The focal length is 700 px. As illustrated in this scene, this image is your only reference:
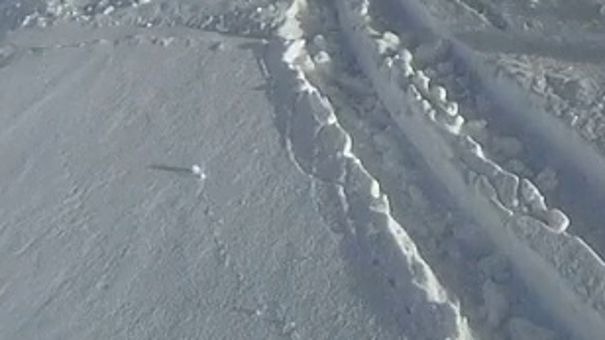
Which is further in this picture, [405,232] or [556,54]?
[556,54]

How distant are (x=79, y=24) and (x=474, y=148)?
15.8ft

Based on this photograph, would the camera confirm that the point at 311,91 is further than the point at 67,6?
No

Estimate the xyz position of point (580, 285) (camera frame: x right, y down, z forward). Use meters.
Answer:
(1.74, 0.73, 4.27)

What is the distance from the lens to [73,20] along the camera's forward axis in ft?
26.4

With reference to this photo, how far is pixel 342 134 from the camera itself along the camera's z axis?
5787 mm

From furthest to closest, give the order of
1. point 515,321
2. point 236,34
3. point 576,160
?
point 236,34 → point 576,160 → point 515,321

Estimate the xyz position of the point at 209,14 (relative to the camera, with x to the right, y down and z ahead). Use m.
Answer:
(-1.00, -1.69, 7.65)

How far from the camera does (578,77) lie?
5.72 meters

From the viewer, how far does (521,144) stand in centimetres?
536

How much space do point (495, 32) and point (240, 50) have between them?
8.28ft

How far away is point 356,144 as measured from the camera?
18.8 feet

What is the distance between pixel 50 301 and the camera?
506 cm

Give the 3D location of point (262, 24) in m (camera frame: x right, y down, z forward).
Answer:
(-0.41, -1.53, 7.34)

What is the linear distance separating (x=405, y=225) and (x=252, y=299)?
117 cm

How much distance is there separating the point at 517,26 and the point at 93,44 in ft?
14.3

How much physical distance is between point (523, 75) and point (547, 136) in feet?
2.39

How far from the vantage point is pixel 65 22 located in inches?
317

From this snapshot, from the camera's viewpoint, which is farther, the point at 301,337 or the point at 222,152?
the point at 222,152

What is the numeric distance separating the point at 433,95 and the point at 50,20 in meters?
4.60

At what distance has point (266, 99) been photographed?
6374 mm

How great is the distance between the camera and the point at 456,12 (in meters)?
6.82

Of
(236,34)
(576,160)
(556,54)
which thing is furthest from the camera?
(236,34)
